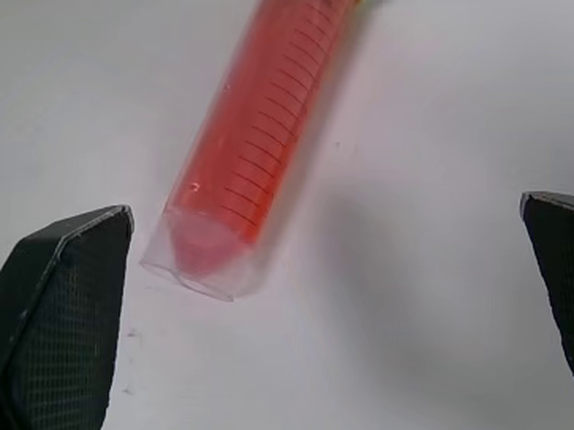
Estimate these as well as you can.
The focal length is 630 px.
Where along the depth axis is the spot at pixel 211,332, counting from the camera? 0.168 m
Is the spot at pixel 422,264 less than 0.35 m out from the lens? yep
Give the depth of the spot at pixel 258,294 relative to the camera. 0.169 m
Do you think the spot at pixel 98,173 or the spot at pixel 283,414 is closer to the camera? the spot at pixel 283,414
what depth is the spot at pixel 312,272 at 0.169 m
What's the camera's distance to the spot at pixel 415,7? 0.187 m
